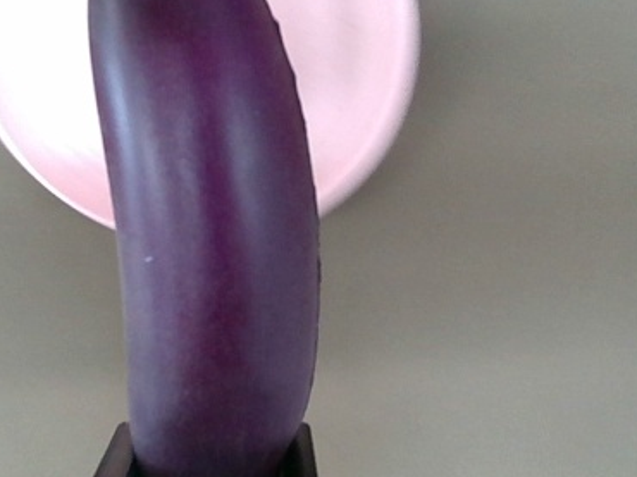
Input: What's the distance from my viewpoint to the spot at pixel (601, 31)?
Output: 12.2 inches
Input: Is it the spot at pixel (594, 352) or the spot at pixel (267, 205) that's closer to the camera?
Output: the spot at pixel (267, 205)
Input: Camera-to-spot at pixel (529, 214) range?
Output: 14.1 inches
Input: Distance between the spot at pixel (594, 352) and the spot at pixel (267, 205) please
Output: 13.4 inches
Input: Which is more close to camera, the spot at pixel (200, 214) or the spot at pixel (467, 291)?
Output: the spot at pixel (200, 214)
